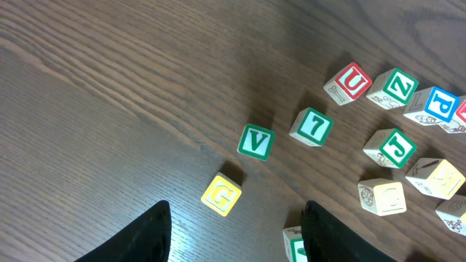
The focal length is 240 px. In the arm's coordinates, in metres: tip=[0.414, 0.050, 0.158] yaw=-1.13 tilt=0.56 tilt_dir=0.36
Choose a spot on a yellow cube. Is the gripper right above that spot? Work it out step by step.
Yellow cube: pixel (222, 193)
Going straight down, the gripper lands at: (226, 179)
Gap right in the image ≈ -0.003 m
Gap up in the image ≈ -0.014 m
Image right, in the arm's axes = (cos(yaw), sin(yaw)) = (cos(-1.13), sin(-1.13)) = (0.427, -0.904)
Image up, in the arm's axes = (-sin(yaw), cos(yaw)) = (0.904, 0.427)
Move = gap right * image right + gap up * image up = -0.003 * (0.427, -0.904) + (-0.014) * (0.904, 0.427) = (-0.014, -0.003) m
New position = tip + move = (0.414, 0.050) + (-0.014, -0.003) = (0.400, 0.047) m
Length of the move = sqrt((-0.014)^2 + (-0.003)^2) = 0.014 m
Lined up (within 0.02 m)? 0.014 < 0.02, so yes
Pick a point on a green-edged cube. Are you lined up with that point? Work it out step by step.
Green-edged cube: pixel (313, 124)
Going straight down, the gripper lands at: (226, 179)
Gap right in the image ≈ 0.086 m
Gap up in the image ≈ 0.055 m
Image right, in the arm's axes = (cos(yaw), sin(yaw)) = (cos(-1.13), sin(-1.13)) = (0.427, -0.904)
Image up, in the arm's axes = (-sin(yaw), cos(yaw)) = (0.904, 0.427)
Move = gap right * image right + gap up * image up = 0.086 * (0.427, -0.904) + 0.055 * (0.904, 0.427) = (0.086, -0.054) m
New position = tip + move = (0.414, 0.050) + (0.086, -0.054) = (0.500, -0.004) m
Length of the move = sqrt(0.086^2 + (-0.054)^2) = 0.102 m
Lined up (within 0.02 m)? 0.102 >= 0.02, so no
